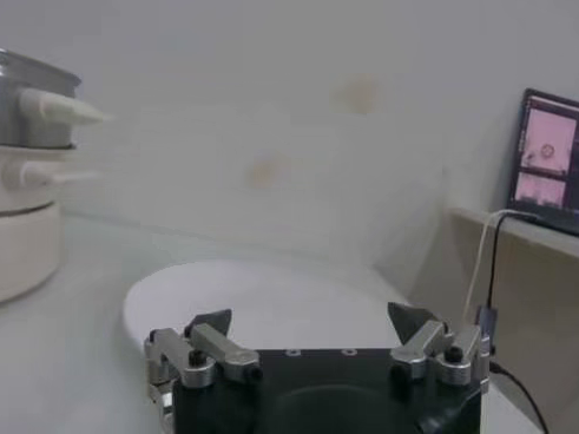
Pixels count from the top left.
Give me the depth of the plate seen at (257, 301). Use millimeters.

480 mm

Give me the depth of pixel (118, 242). Use millimeters.

622 mm

Give me the depth of pixel (280, 262). Use millimeters.

725 mm

Give me the depth of pixel (35, 243). Use millimeters.

383 mm

Give me the depth of pixel (473, 129). Use millimeters.

819 mm

